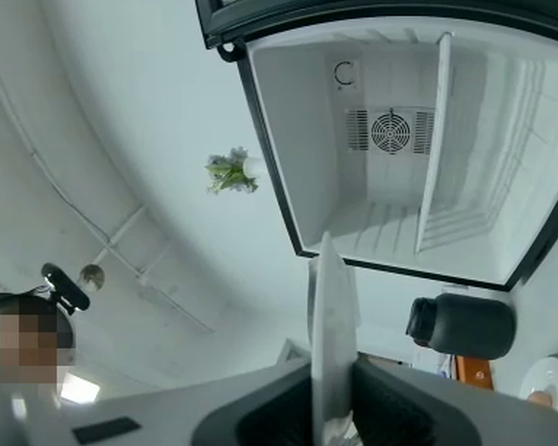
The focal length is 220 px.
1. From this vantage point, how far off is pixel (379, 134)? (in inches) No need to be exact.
17 inches
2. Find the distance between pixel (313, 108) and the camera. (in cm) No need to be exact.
41 centimetres
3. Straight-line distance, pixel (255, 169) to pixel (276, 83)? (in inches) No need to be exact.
12 inches
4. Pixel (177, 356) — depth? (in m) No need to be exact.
2.53 metres
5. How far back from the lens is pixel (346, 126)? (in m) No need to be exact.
0.47 metres
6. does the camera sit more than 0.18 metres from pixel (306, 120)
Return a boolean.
True
